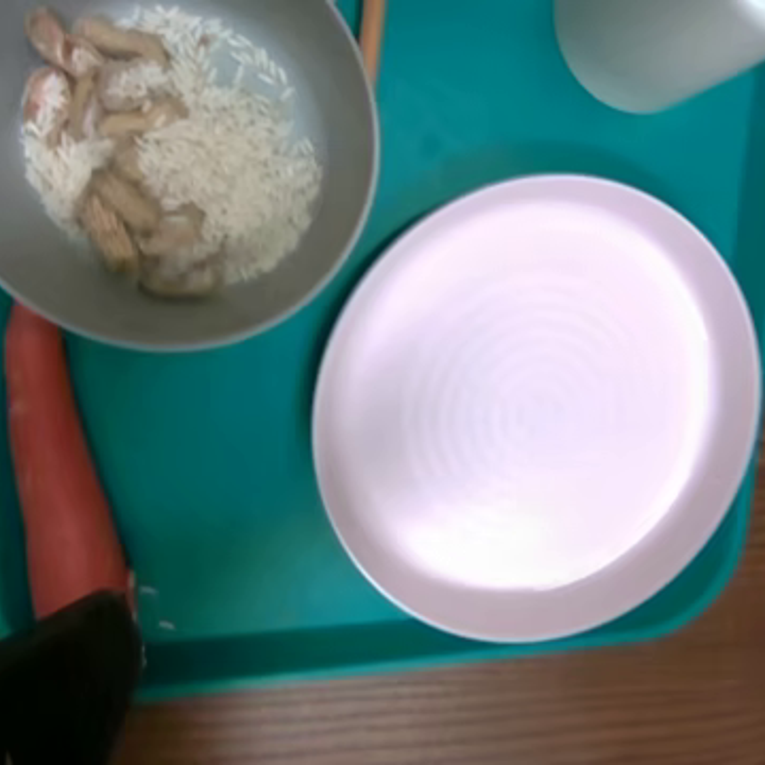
(1) If your gaze crosses the photo side to side and lands on the slim wooden stick at (377, 30) later than the carrot at (75, 562), which edge is it heading toward, left or right?
Solution: right
(2) In 'from the camera, the carrot at (75, 562) is on the ___ of the slim wooden stick at (377, 30)', which option is incorrect, left or right?
Solution: right
